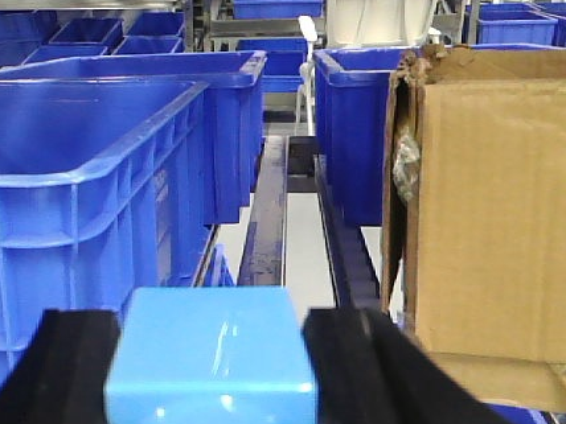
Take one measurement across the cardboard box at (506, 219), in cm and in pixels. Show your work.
Physical span ≈ 23.4 cm
Edge pixels: (506, 52), (506, 402)
Apparent span = 402 - 52 = 350 px
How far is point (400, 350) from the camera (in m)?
0.098
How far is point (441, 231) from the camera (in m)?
0.371
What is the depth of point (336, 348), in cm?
9.9
